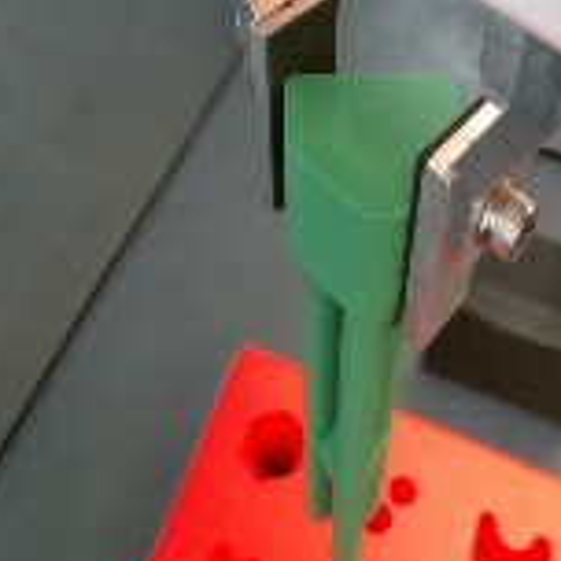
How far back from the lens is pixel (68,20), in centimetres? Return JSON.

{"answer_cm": 41.8}

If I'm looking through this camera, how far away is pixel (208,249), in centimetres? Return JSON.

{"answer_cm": 48.4}

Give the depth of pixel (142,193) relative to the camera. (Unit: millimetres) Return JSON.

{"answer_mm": 500}

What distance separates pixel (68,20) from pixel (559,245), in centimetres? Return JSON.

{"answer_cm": 37.8}

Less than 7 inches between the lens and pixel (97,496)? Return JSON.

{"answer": false}

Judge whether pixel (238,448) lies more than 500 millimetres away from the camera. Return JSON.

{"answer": false}

